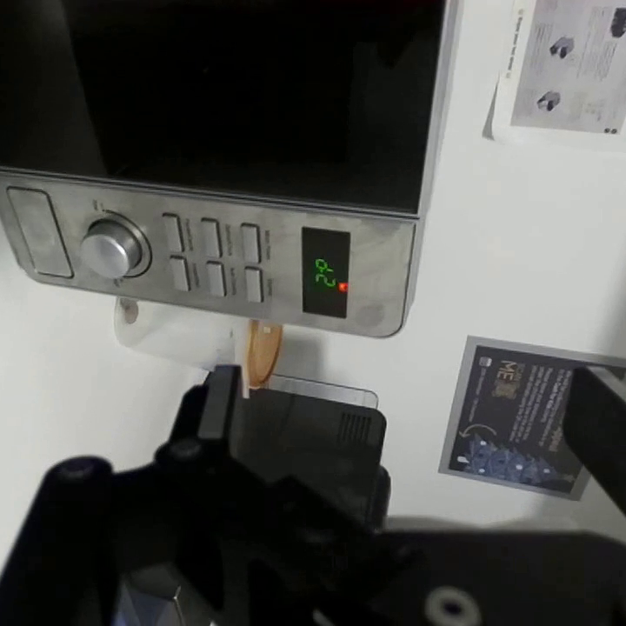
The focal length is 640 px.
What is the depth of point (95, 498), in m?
0.103
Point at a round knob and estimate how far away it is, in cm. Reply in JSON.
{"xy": [112, 246], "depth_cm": 34.5}
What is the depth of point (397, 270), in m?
0.305
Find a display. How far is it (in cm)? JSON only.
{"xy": [324, 244], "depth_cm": 31.2}
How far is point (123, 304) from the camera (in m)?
0.582
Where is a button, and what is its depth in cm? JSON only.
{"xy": [251, 233], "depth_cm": 32.4}
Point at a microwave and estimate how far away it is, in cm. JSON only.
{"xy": [205, 131], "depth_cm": 29.4}
